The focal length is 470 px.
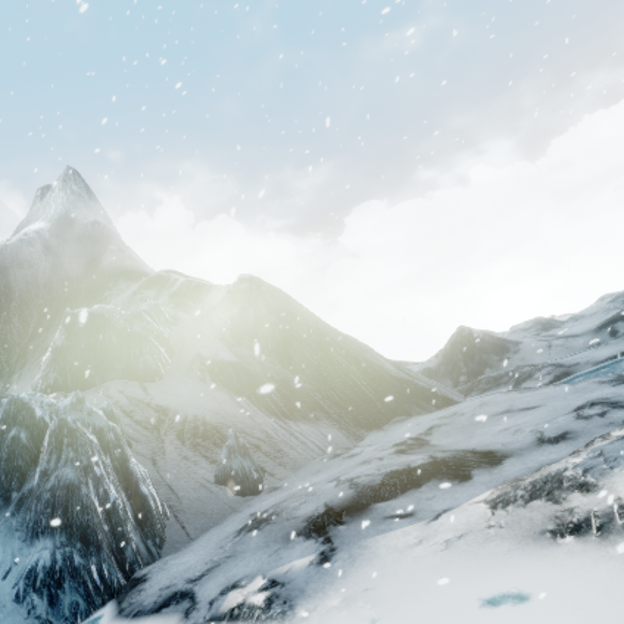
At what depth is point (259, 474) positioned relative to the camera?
607 inches

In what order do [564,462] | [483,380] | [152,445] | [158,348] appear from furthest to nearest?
[483,380]
[158,348]
[152,445]
[564,462]

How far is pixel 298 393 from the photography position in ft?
68.2

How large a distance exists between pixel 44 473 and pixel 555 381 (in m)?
18.9

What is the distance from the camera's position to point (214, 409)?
1842 cm

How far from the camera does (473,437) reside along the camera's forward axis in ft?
44.5

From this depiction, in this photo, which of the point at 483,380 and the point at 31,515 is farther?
the point at 483,380

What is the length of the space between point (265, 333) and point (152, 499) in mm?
11393

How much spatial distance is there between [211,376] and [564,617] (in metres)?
17.5

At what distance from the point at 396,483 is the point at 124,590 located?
6.41 m

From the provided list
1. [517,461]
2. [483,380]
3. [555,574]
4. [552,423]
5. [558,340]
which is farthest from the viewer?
[558,340]

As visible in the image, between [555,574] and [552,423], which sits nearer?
[555,574]

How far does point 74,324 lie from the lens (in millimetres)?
21364

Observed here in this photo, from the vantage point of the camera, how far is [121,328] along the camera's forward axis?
73.8 ft

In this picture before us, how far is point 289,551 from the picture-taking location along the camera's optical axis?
28.4ft

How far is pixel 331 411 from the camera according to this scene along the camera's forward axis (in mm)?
20395

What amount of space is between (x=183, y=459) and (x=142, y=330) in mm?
8413

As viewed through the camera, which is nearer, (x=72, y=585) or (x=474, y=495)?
(x=474, y=495)

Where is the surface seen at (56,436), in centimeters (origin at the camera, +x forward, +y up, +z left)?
(1326, -358, 733)

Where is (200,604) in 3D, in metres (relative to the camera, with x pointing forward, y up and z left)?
(7.86, -4.86, 1.86)

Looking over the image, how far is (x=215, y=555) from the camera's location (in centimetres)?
981

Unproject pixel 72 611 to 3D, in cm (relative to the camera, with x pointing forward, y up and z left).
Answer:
(946, -607, 485)

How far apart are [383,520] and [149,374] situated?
49.0 ft
